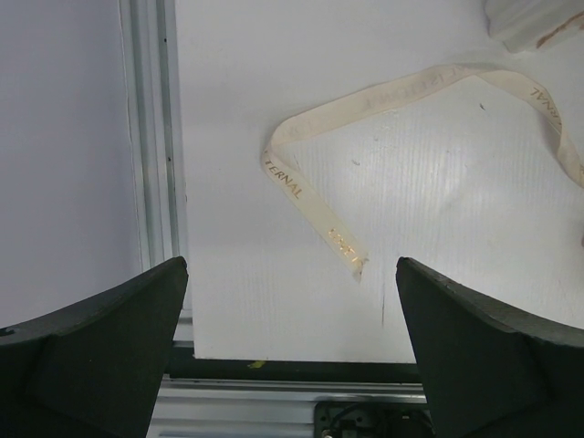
Depth reading at the spot at pixel x=534, y=68, in cm? Just the number.

34.1

Where along the depth axis is the spot at pixel x=76, y=270, counting from the camera, in cm? Just the number.

42.4

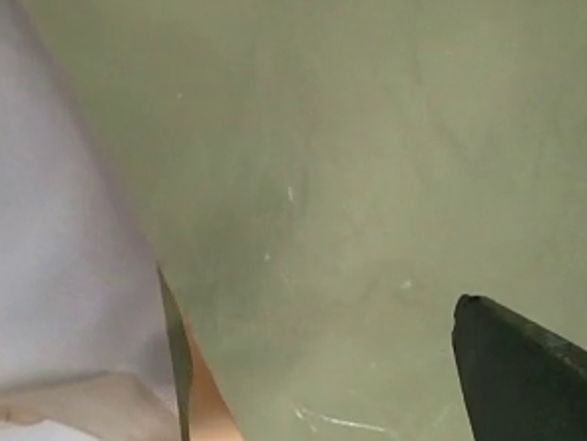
Depth reading at the spot at pixel x=273, y=304, in cm? Just the number.

24.8

Where along the depth axis is the spot at pixel x=98, y=98, counting from the camera, in cm? Just the number.

22.4

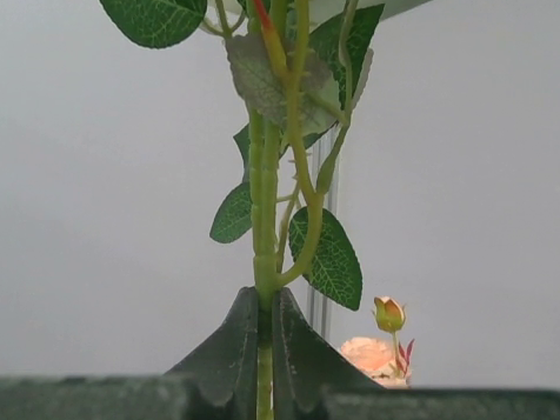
Depth reading at the spot at pixel x=397, y=179, in cm? Just the number.

65.7

Where along the depth axis is the spot at pixel x=82, y=334, counting from the camera, in cm? Just the number.

53.2

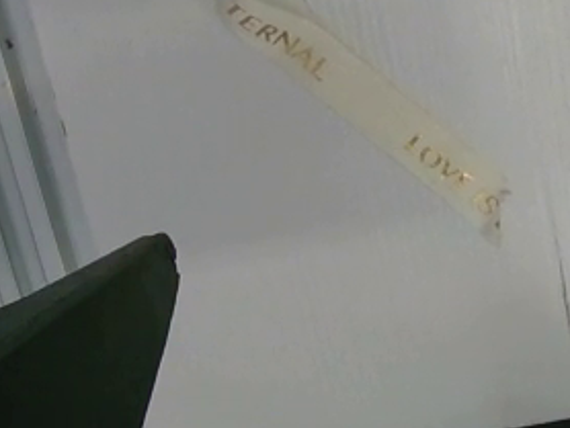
Depth reading at the spot at pixel x=411, y=302, in cm? Just the number.

37.8

Where along the depth axis is the spot at pixel x=21, y=316, counting from the camera, in cm? Just the number.

11.3

